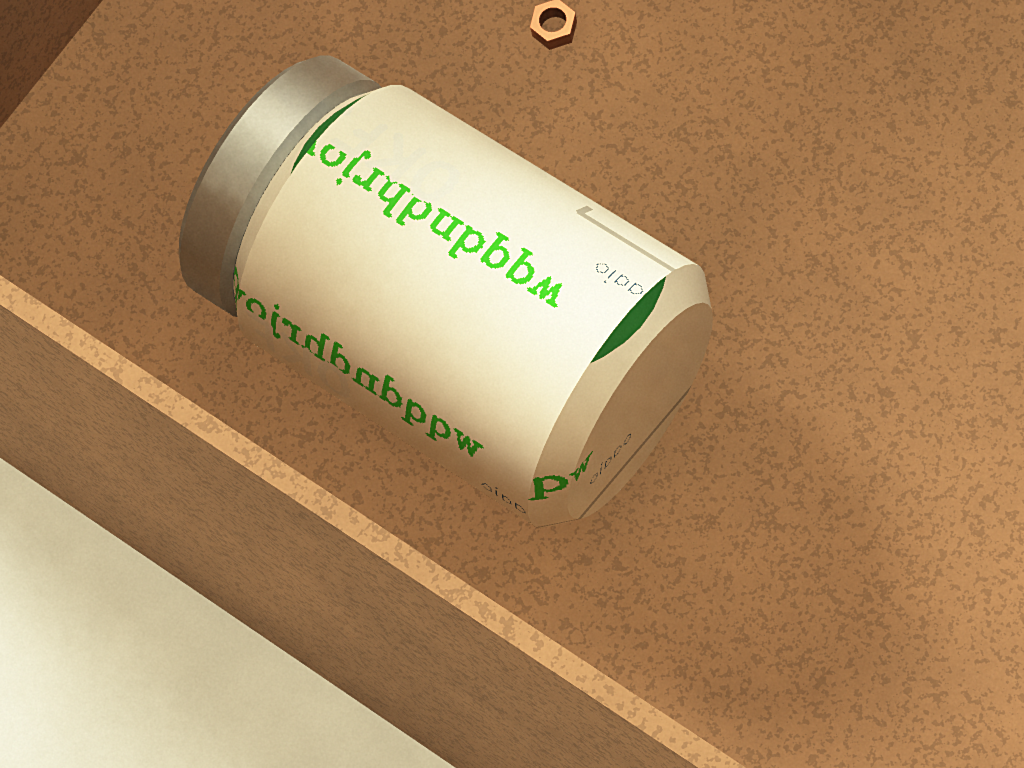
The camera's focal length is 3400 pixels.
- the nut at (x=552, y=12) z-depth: 79.7 centimetres
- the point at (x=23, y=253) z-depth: 79.4 centimetres
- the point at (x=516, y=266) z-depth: 70.7 centimetres
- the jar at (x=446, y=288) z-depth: 70.8 centimetres
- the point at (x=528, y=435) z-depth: 70.3 centimetres
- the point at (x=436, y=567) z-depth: 57.8 centimetres
